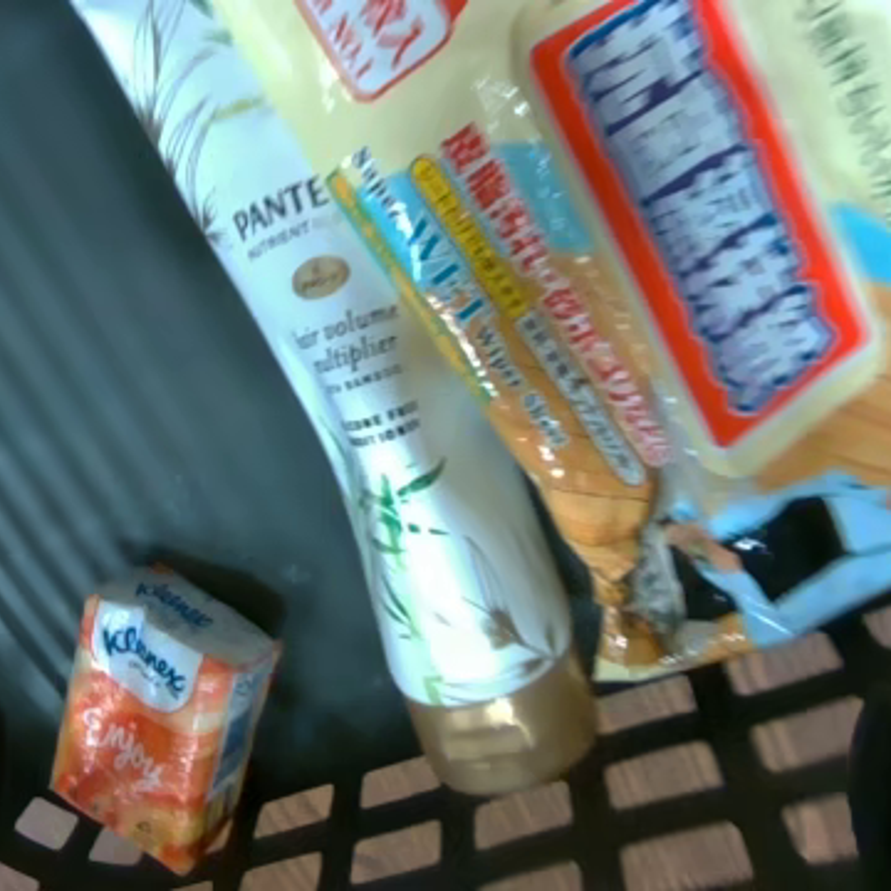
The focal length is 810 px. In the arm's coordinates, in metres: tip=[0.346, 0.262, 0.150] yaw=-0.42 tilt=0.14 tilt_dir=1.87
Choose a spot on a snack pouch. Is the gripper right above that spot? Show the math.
Snack pouch: pixel (172, 671)
Where the gripper would land: (444, 472)
Offset right in the image ≈ -0.072 m
Offset up in the image ≈ -0.066 m
Image right, in the arm's axes = (cos(yaw), sin(yaw)) = (cos(-0.42), sin(-0.42)) = (0.913, -0.408)
Image up, in the arm's axes = (-sin(yaw), cos(yaw)) = (0.408, 0.913)
Move = offset right × image right + offset up × image up = -0.072 × (0.913, -0.408) + (-0.066) × (0.408, 0.913) = (-0.093, -0.031) m
Goal = tip + move = (0.346, 0.262) + (-0.093, -0.031) = (0.253, 0.231) m
Length of the move = √((-0.093)² + (-0.031)²) = 0.098 m
Lined up (within 0.02 m)? 0.098 ≥ 0.02, so no
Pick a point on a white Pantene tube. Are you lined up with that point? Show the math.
White Pantene tube: pixel (464, 580)
Where the gripper would land: (444, 472)
Offset right in the image ≈ 0.005 m
Offset up in the image ≈ -0.024 m
Image right, in the arm's axes = (cos(yaw), sin(yaw)) = (cos(-0.42), sin(-0.42)) = (0.913, -0.408)
Image up, in the arm's axes = (-sin(yaw), cos(yaw)) = (0.408, 0.913)
Move = offset right × image right + offset up × image up = 0.005 × (0.913, -0.408) + (-0.024) × (0.408, 0.913) = (-0.005, -0.024) m
Goal = tip + move = (0.346, 0.262) + (-0.005, -0.024) = (0.341, 0.238) m
Length of the move = √((-0.005)² + (-0.024)²) = 0.025 m
Lined up (within 0.02 m)? 0.025 ≥ 0.02, so no
